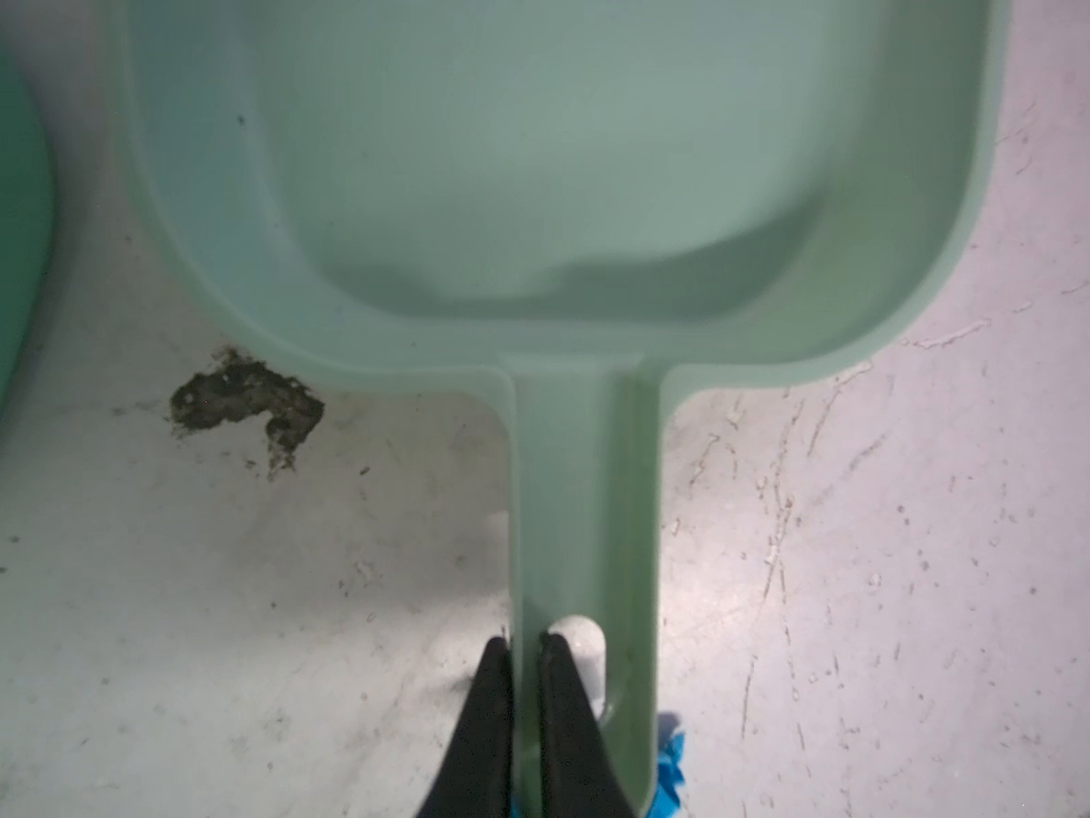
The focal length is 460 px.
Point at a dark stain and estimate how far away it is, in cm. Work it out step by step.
Pixel: (242, 404)
Endpoints: (189, 380), (307, 435)
Size in pixels = sqrt((307 - 189)^2 + (435 - 380)^2) = 130 px
Actual size ≈ 2.8 cm
Depth = focal length * actual size / size in pixels = 460 * 2.8 / 130 = 9.9 cm
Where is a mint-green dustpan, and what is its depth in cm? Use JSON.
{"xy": [560, 178], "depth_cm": 10.2}
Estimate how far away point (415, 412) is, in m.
0.107
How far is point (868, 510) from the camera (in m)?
0.119
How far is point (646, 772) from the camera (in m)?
0.087
